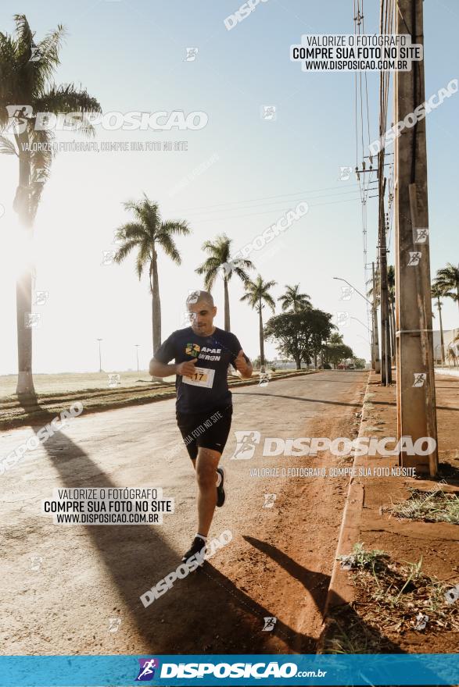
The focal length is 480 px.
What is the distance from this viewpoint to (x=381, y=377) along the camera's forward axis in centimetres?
2292

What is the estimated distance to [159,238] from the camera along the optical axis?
3259 cm

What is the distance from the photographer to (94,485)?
5.77 metres

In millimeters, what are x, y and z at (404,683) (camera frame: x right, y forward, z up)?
(727, 1994, -1414)

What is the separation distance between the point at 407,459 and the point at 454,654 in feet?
11.3

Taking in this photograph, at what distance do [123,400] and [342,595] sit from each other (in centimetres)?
1559

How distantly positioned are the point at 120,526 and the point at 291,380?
30674 mm

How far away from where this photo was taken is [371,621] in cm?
246

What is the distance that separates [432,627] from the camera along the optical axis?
7.88ft

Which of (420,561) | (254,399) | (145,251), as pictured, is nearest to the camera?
(420,561)

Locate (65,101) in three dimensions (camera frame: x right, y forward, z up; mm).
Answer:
(-6888, 20141, 10152)

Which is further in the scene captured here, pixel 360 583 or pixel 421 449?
pixel 421 449

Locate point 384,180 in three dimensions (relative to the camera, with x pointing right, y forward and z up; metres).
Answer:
(6.68, 20.72, 7.04)

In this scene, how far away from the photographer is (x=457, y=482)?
4.95 m

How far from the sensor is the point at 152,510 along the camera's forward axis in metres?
4.90

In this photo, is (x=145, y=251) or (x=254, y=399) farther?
(x=145, y=251)

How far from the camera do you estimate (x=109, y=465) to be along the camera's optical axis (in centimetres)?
682

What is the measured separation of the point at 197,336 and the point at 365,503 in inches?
86.4

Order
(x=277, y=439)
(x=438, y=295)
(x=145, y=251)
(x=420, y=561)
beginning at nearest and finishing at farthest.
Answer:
1. (x=420, y=561)
2. (x=277, y=439)
3. (x=145, y=251)
4. (x=438, y=295)

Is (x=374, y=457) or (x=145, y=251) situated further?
(x=145, y=251)

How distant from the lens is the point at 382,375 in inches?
917

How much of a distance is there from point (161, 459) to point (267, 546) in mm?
3564

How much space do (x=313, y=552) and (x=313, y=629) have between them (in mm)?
1141
